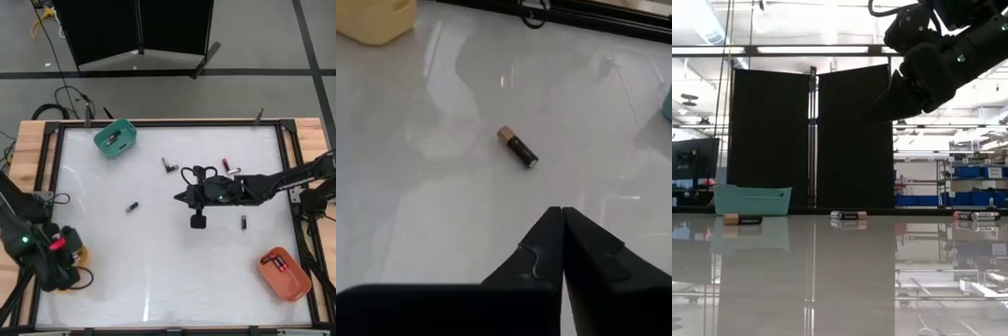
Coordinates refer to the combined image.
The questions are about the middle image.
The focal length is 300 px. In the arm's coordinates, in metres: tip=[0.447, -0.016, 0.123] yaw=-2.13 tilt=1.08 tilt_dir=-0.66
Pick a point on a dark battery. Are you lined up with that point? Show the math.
Dark battery: pixel (518, 148)
Where the gripper would land if lowered straight down: (511, 318)
Gap right in the picture ≈ -0.002 m
Gap up in the picture ≈ 0.145 m
Picture right, in the arm's axes = (cos(yaw), sin(yaw)) = (cos(-2.13), sin(-2.13)) = (-0.531, -0.848)
Picture up, in the arm's axes = (-sin(yaw), cos(yaw)) = (0.848, -0.531)
Move = gap right × picture right + gap up × picture up = -0.002 × (-0.531, -0.848) + 0.145 × (0.848, -0.531) = (0.124, -0.075) m
New position = tip + move = (0.447, -0.016) + (0.124, -0.075) = (0.571, -0.091) m
Length of the move = √(0.124² + (-0.075)²) = 0.145 m
Lined up (within 0.02 m)? 0.145 ≥ 0.02, so no
